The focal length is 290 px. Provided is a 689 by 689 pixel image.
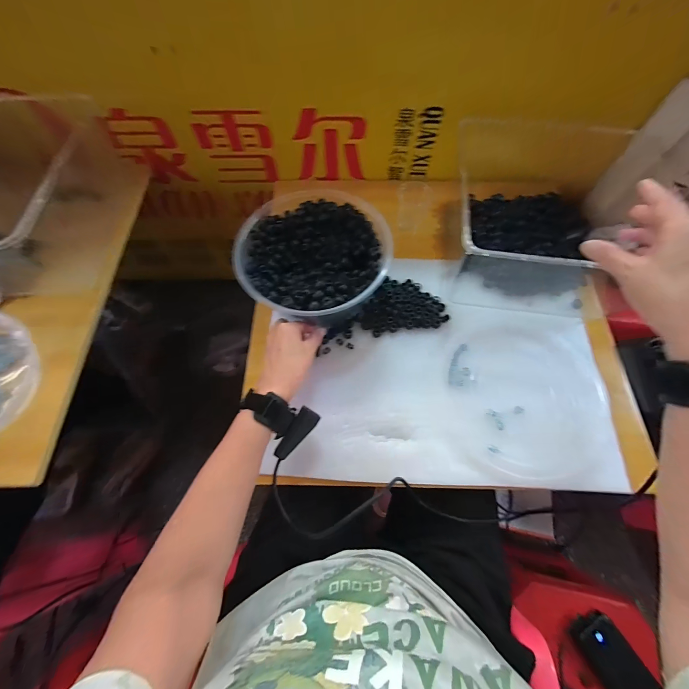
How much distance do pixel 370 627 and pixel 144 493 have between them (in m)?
0.933

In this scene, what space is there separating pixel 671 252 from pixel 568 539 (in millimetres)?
911

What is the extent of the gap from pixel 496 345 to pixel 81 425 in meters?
1.263

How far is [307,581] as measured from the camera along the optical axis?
37.3 centimetres

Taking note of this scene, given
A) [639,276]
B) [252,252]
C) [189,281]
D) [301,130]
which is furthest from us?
[189,281]

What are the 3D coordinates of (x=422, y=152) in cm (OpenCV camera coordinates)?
(16.4, -40.6, 62.1)

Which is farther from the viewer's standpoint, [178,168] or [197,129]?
[178,168]

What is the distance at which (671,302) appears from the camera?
251 millimetres

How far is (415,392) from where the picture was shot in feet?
1.510

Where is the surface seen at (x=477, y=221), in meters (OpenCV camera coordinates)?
(0.264, -0.244, 0.584)

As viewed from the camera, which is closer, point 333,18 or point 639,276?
point 639,276

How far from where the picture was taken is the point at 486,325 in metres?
0.505

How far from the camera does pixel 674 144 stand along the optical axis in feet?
1.505

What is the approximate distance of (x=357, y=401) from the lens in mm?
462

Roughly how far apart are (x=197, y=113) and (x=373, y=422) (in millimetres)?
635

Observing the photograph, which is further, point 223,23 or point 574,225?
point 574,225

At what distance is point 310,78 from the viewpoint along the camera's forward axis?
58.6cm

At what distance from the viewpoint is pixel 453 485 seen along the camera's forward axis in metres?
0.412

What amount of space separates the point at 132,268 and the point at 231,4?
40.74 inches

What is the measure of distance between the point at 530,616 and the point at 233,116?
1096mm

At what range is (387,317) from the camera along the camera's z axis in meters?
0.505

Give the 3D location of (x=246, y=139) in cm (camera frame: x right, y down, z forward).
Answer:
(-19.5, -40.9, 58.6)

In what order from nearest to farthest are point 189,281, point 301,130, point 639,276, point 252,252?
point 639,276
point 252,252
point 301,130
point 189,281
